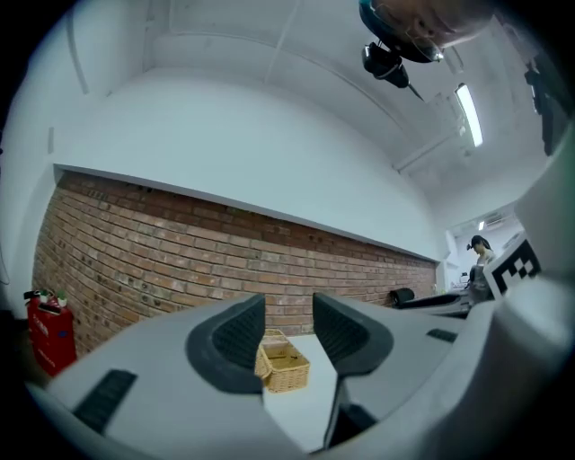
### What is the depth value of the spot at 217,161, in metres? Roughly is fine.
0.63 m

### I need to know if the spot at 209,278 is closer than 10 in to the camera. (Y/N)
N

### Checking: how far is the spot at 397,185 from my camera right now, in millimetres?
1563 mm

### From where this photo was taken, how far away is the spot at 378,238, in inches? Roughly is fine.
39 in

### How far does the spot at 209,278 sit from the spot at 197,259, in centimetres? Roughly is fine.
11 cm

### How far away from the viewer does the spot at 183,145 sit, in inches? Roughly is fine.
23 in

